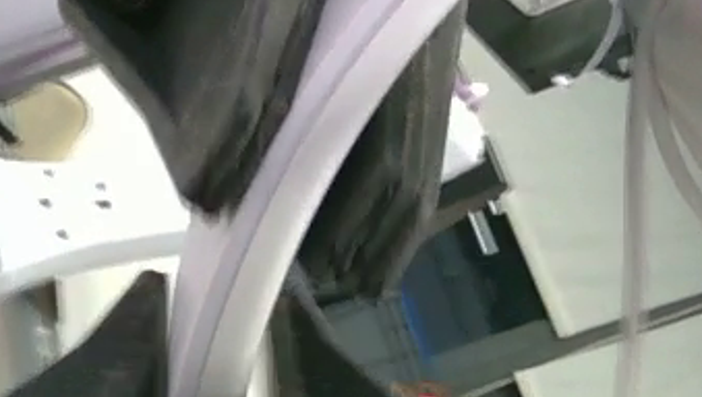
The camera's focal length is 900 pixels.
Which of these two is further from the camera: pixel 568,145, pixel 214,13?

pixel 568,145

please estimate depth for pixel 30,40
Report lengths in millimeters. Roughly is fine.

769 millimeters

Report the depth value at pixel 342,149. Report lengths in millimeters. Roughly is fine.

91 millimeters

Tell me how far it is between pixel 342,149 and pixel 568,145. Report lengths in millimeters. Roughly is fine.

2833 millimeters

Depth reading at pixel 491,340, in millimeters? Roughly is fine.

2666 millimeters

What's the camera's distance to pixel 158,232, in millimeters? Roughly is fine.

465 millimeters

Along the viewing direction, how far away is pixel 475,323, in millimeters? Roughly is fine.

2699 millimeters

